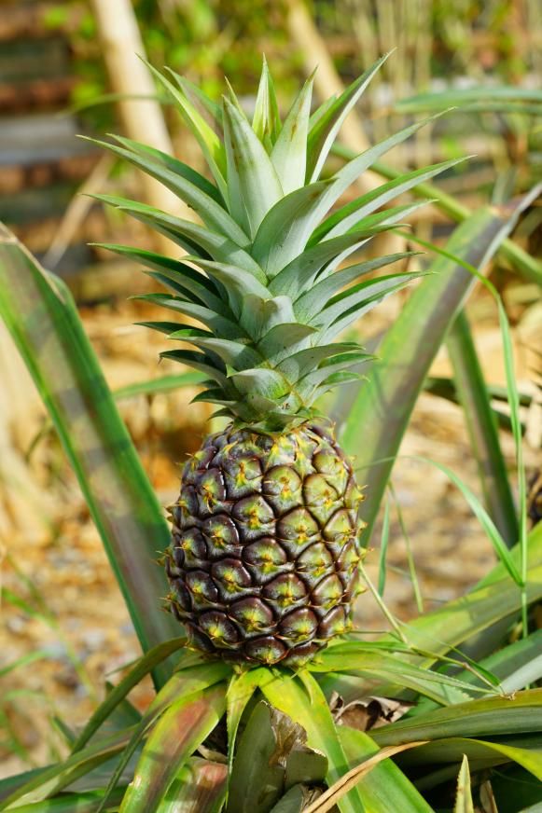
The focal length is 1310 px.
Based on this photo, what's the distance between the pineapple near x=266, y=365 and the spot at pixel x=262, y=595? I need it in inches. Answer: Around 5.3 inches, point to point.
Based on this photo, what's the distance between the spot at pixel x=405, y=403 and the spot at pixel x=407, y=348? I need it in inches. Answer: Around 1.9 inches, point to point.
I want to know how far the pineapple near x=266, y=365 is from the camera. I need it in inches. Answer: It's 30.6 inches away.
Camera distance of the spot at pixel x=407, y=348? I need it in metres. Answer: That's 0.962 metres.
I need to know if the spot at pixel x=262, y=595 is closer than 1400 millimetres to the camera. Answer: yes
